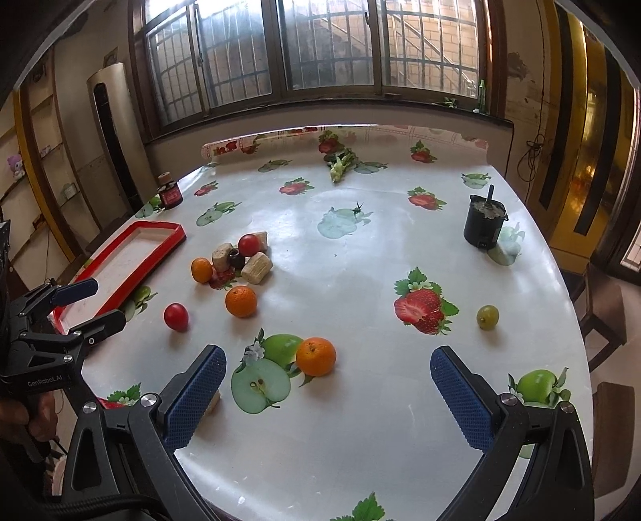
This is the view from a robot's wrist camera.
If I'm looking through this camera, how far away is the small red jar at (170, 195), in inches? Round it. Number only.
20
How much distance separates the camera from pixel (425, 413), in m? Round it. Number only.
0.18
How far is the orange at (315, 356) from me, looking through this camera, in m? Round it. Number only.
0.20
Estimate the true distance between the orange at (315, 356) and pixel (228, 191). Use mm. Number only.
484
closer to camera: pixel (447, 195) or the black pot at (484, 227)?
black pot at (484, 227)
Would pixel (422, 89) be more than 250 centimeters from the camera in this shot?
No
